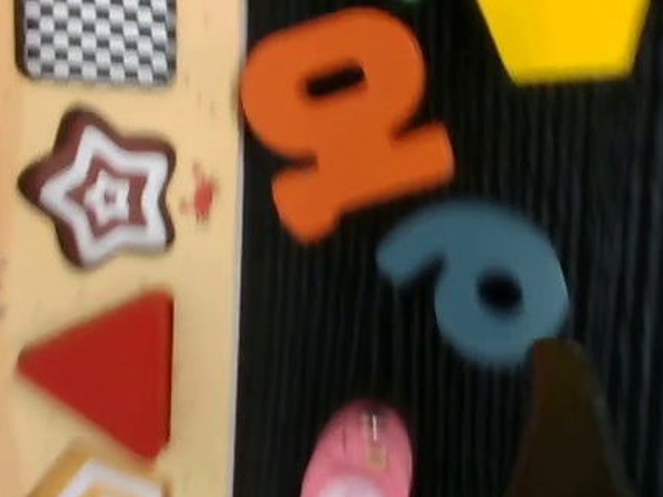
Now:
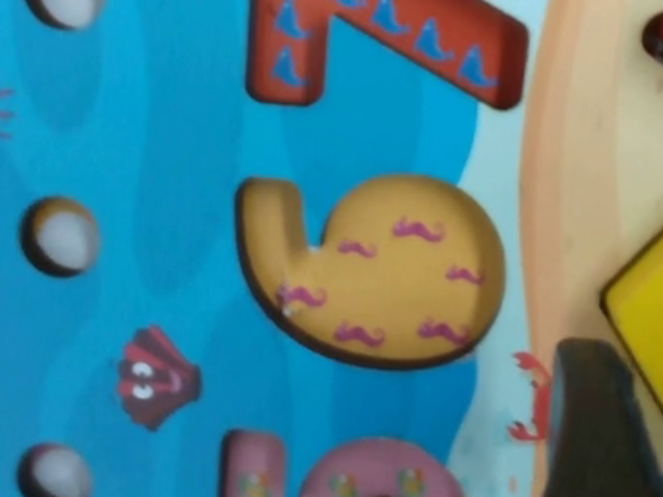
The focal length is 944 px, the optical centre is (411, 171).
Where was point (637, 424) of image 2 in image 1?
on the gripper
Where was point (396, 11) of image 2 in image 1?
out of view
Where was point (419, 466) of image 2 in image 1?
out of view
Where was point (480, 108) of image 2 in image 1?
out of view
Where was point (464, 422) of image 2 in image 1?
out of view
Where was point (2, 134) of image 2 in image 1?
out of view
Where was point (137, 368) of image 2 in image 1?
out of view
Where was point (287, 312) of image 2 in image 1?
out of view
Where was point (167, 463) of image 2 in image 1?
out of view
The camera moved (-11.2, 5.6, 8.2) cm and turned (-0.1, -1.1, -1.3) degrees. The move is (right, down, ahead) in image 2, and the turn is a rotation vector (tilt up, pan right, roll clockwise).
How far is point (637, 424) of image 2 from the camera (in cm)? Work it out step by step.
Same point in image 1: it moves with the camera, so can't triangulate
Depth by eye ≈ 9.1 cm
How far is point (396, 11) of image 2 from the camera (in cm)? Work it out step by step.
Same point in image 1: out of view, so can't triangulate
Depth by eye ≈ 12.9 cm
